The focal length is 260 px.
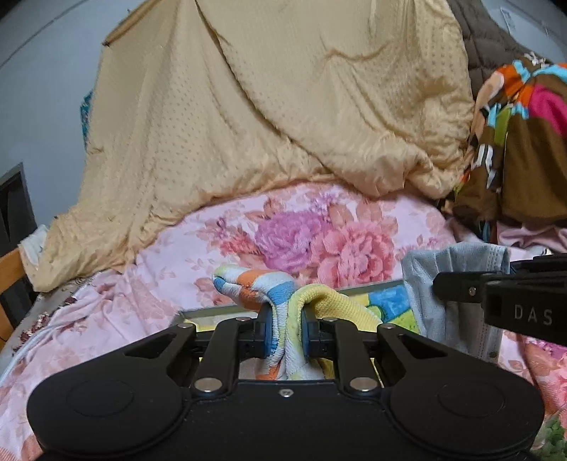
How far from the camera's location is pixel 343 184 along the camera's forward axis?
0.523 meters

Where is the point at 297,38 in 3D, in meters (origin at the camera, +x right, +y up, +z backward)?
(0.033, 0.665, -0.667)

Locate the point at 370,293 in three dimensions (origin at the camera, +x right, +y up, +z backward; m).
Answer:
(0.122, -0.071, -0.372)

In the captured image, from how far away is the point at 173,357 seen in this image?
71 millimetres

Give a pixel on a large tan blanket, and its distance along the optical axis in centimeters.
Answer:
(284, 106), 61.0 centimeters

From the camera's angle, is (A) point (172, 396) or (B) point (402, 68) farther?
(B) point (402, 68)

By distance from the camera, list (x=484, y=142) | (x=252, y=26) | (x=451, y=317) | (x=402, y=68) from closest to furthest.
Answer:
(x=451, y=317)
(x=484, y=142)
(x=402, y=68)
(x=252, y=26)

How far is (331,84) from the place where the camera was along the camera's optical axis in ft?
2.182

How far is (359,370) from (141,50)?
1.126 m

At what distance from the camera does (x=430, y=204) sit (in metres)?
0.502

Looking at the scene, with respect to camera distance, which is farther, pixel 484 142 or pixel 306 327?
pixel 484 142

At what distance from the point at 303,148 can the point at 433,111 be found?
1.052 ft

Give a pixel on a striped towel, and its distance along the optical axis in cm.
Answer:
(259, 289), 15.1 cm

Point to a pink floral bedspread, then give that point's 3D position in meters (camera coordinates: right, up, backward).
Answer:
(301,234), at (0.026, 0.018, -0.461)

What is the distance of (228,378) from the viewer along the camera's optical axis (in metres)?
0.063

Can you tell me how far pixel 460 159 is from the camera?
45.2 centimetres

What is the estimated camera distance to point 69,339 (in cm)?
24.2

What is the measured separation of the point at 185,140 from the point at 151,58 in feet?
1.591

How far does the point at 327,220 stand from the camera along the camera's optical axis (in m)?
0.478

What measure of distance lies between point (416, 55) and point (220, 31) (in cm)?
60.0
